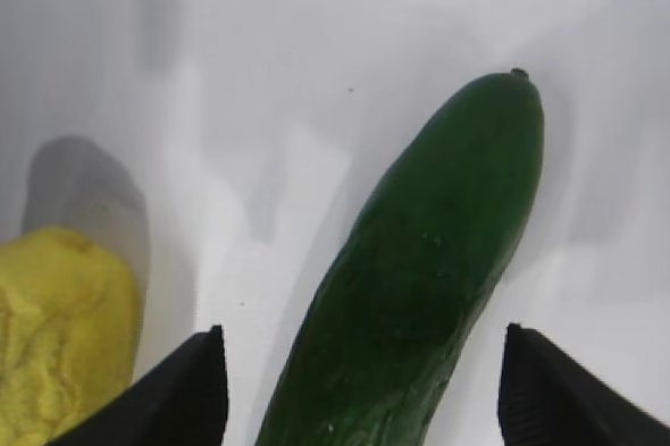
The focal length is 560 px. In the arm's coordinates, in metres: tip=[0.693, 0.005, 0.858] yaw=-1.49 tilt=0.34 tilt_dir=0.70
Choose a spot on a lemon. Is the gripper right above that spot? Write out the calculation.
Lemon: at (57, 329)
Where the gripper would land: (360, 368)
Error right in the image ≈ -0.075 m
Error up in the image ≈ 0.005 m
Image right, in the arm's axes = (cos(yaw), sin(yaw)) = (cos(-1.49), sin(-1.49)) = (0.081, -0.997)
Image up, in the arm's axes = (-sin(yaw), cos(yaw)) = (0.997, 0.081)
Move = error right * image right + error up * image up = -0.075 * (0.081, -0.997) + 0.005 * (0.997, 0.081) = (-0.001, 0.075) m
Goal = tip + move = (0.693, 0.005) + (-0.001, 0.075) = (0.692, 0.080) m
Distance to move = sqrt((-0.001)^2 + 0.075^2) = 0.075 m
Lined up (within 0.02 m)? 0.075 >= 0.02, so no
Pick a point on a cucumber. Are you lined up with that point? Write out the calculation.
Cucumber: at (398, 342)
Where the gripper would land: (360, 368)
Error right in the image ≈ 0.009 m
Error up in the image ≈ 0.006 m
Image right, in the arm's axes = (cos(yaw), sin(yaw)) = (cos(-1.49), sin(-1.49)) = (0.081, -0.997)
Image up, in the arm's axes = (-sin(yaw), cos(yaw)) = (0.997, 0.081)
Move = error right * image right + error up * image up = 0.009 * (0.081, -0.997) + 0.006 * (0.997, 0.081) = (0.007, -0.008) m
Goal = tip + move = (0.693, 0.005) + (0.007, -0.008) = (0.700, -0.003) m
Distance to move = sqrt(0.007^2 + (-0.008)^2) = 0.011 m
Lined up (within 0.02 m)? 0.011 < 0.02, so yes
